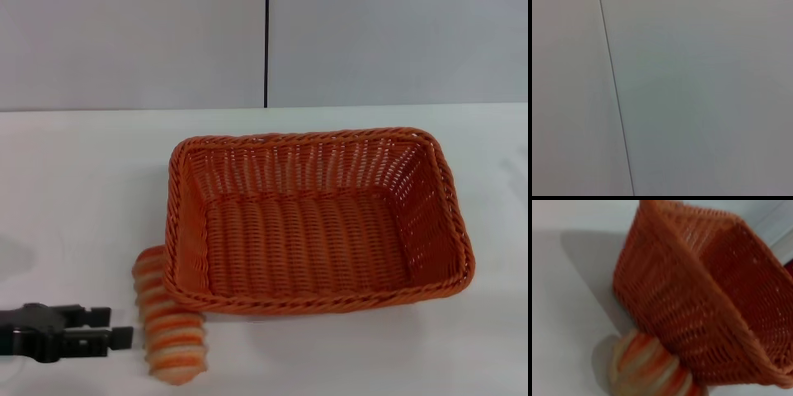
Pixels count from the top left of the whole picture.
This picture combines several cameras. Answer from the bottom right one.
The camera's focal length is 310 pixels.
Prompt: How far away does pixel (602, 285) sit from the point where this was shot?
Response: 31.0 cm.

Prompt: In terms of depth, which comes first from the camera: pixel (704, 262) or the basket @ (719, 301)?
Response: The basket @ (719, 301) is closer to the camera.

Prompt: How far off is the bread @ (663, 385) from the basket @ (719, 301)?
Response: roughly 7.7 cm

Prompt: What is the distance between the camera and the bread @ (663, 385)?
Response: 23.8 cm from the camera.

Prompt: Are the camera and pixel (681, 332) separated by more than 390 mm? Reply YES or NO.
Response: NO

